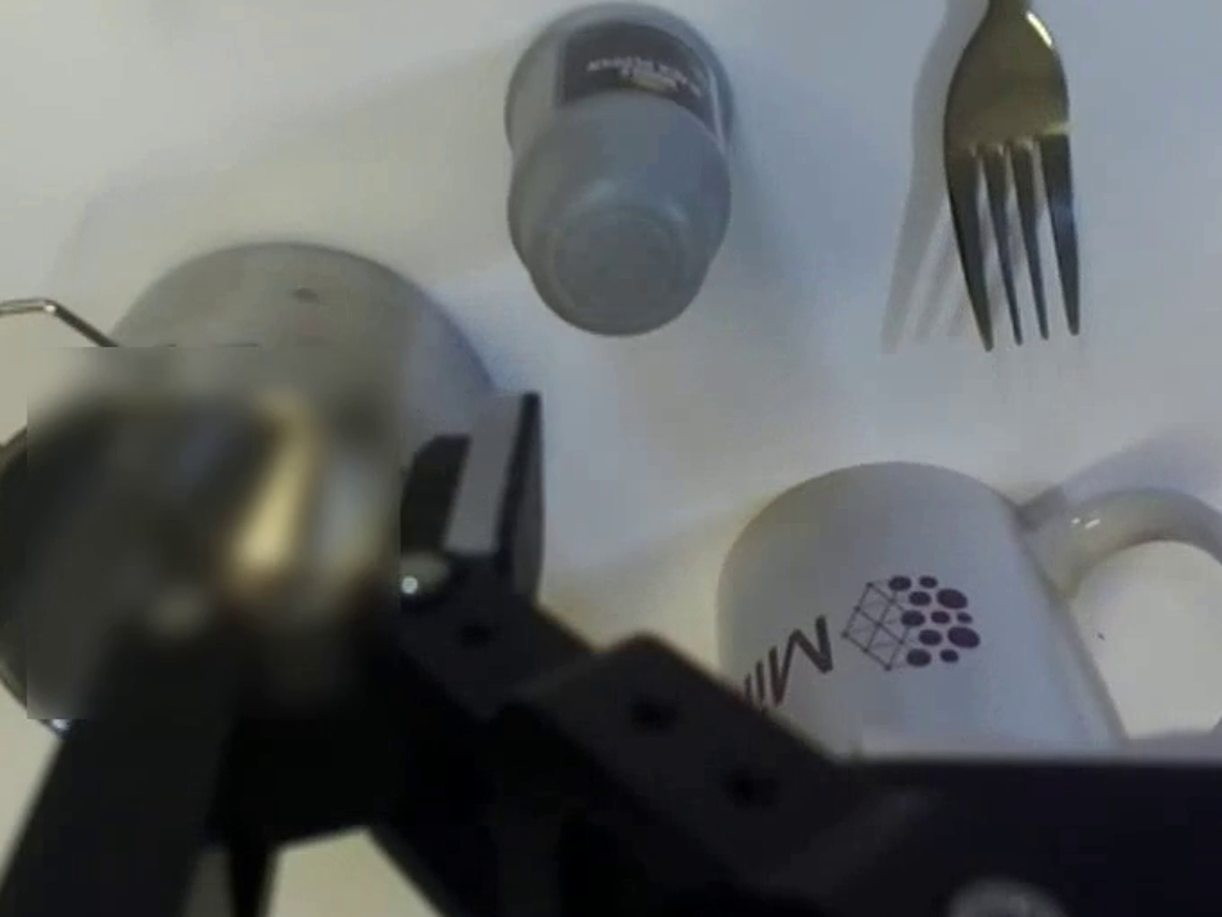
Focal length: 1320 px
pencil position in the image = no pencil visible
fork pixel = x=1010, y=78
the white mug at pixel x=919, y=617 camera range = 23.2 centimeters
